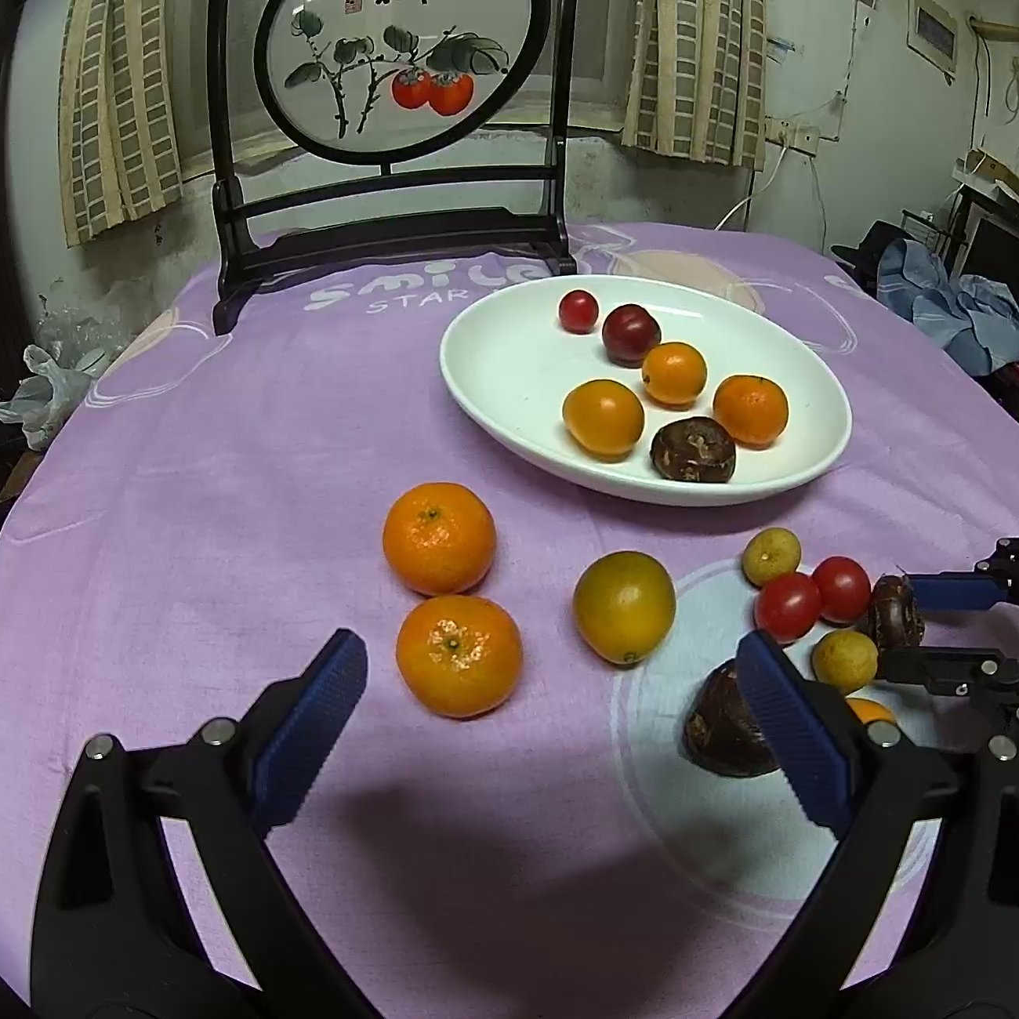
### 5 cm of clearance, enough for the yellow-green citrus? Reply YES or NO.
YES

### Which is the more faraway one, the yellow-green citrus or the dark wooden screen stand?
The farther one is the dark wooden screen stand.

